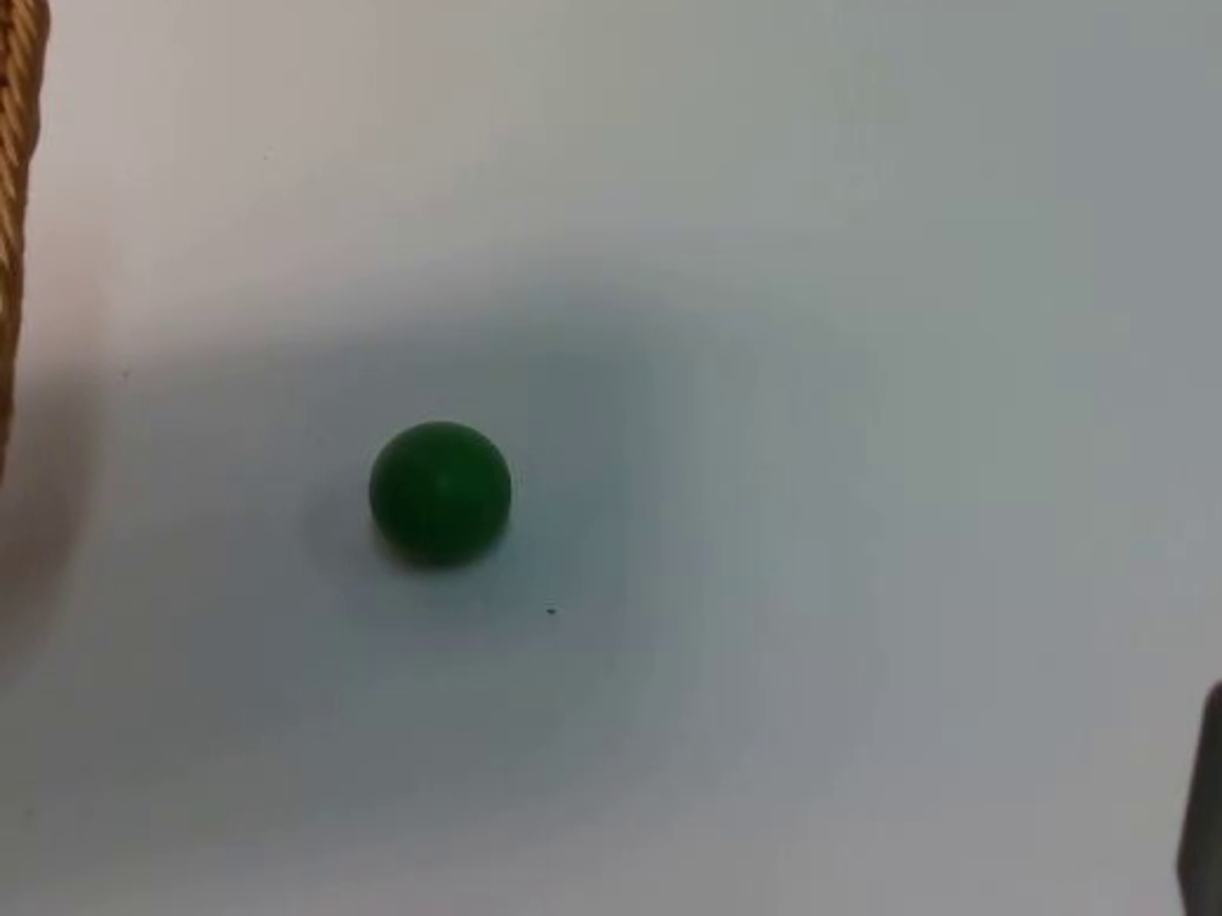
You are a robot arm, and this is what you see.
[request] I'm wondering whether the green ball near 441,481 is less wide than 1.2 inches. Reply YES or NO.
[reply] NO
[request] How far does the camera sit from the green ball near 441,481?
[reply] 44.4 centimeters
